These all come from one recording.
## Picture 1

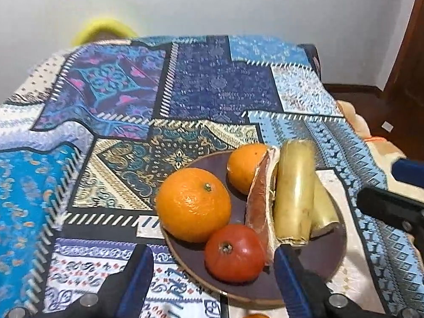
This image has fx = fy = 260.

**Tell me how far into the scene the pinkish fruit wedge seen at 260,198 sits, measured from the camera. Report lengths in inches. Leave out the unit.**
9.1

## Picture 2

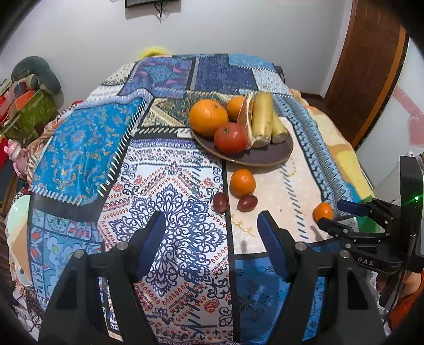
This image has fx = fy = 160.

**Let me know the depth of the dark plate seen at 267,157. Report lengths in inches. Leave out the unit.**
10.3

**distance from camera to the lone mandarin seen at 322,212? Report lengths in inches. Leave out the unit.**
7.5

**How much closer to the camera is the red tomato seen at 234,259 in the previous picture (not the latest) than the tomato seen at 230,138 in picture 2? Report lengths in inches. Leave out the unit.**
1.4

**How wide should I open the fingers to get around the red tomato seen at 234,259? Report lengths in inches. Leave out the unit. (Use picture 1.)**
1.9

